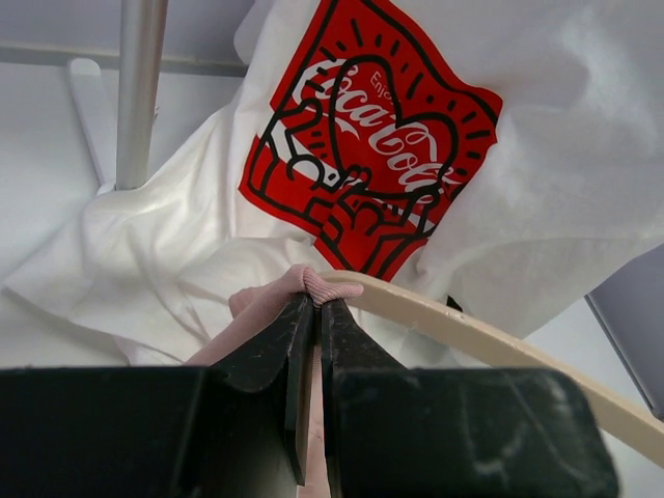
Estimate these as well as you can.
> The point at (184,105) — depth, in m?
0.491
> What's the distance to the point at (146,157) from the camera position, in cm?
32.9
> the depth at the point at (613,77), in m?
0.262
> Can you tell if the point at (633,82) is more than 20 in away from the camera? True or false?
false
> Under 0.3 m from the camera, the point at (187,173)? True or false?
false
